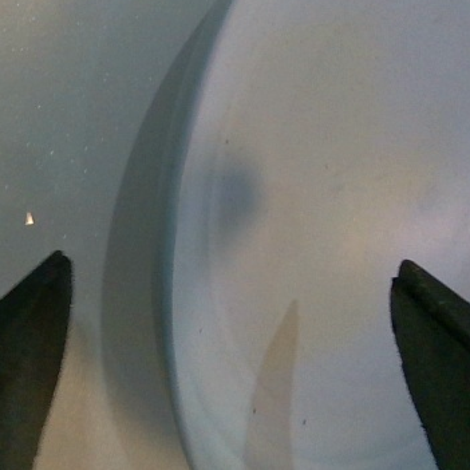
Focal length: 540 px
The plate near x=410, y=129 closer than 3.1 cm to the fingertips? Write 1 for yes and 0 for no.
0

